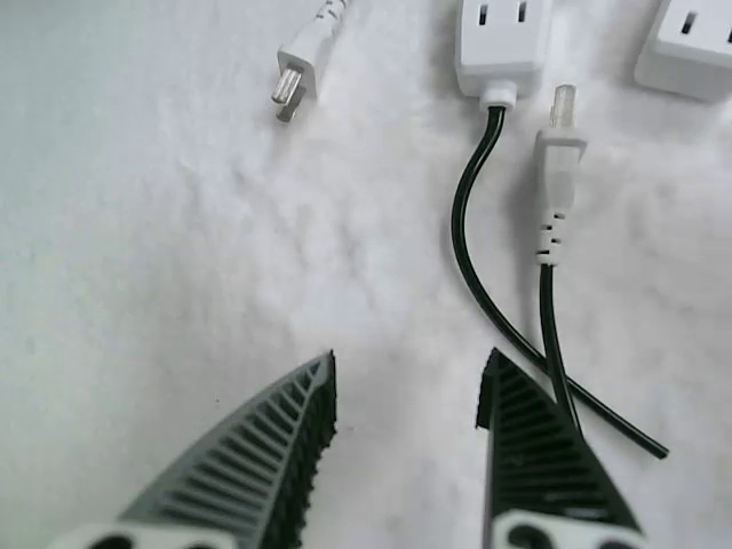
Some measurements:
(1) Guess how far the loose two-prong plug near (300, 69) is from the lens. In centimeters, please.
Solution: It's roughly 15.8 cm from the lens.
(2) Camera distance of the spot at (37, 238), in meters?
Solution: Looks like 0.192 m.
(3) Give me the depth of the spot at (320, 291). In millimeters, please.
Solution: It's about 159 mm away.
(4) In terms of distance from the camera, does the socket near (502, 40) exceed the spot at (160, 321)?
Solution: no
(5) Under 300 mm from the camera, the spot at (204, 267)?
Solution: yes
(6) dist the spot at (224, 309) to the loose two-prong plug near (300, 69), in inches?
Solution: Approximately 3.1 in.
